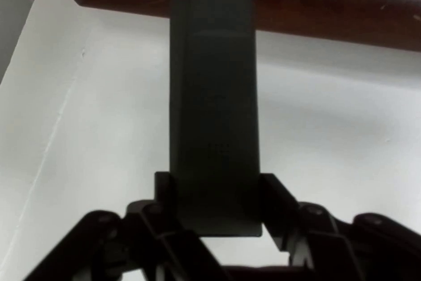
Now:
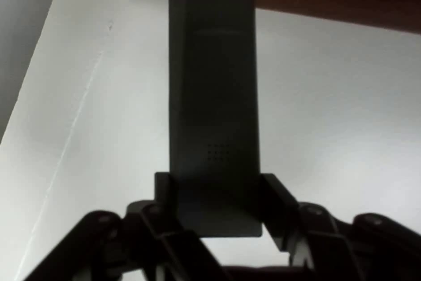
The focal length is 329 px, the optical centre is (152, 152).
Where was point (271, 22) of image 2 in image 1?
hidden
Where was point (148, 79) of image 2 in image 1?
[123, 101]
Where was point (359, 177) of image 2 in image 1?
[327, 182]
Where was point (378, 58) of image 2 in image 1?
[332, 76]
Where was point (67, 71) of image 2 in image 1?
[40, 96]
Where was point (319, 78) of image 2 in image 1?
[284, 95]
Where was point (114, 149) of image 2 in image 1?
[90, 170]
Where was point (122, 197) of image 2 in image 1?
hidden
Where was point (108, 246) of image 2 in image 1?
on the gripper
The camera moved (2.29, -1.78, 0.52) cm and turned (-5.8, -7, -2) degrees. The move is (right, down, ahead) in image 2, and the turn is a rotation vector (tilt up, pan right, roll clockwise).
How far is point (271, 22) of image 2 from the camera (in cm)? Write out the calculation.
Match in image 1: hidden, so can't triangulate
Depth by eye ≈ 34.1 cm
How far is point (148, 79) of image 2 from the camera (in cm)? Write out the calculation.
Match in image 1: (123, 101)
Lens distortion: small
With the camera's turn undone = (123, 101) rotated by (5.8, 7, 2) degrees = (166, 66)
Shift in x = 166 - 148 = 18 px
Pixels from centre = 166 - 152 = 14 px
Depth = (focal length × move right - pixels from centre × move ahead) / shift = (329 × 2.29 - 14 × 0.52) / 18 = (753.41 - 7.28) / 18 = 746.13 / 18 = 41.5 cm
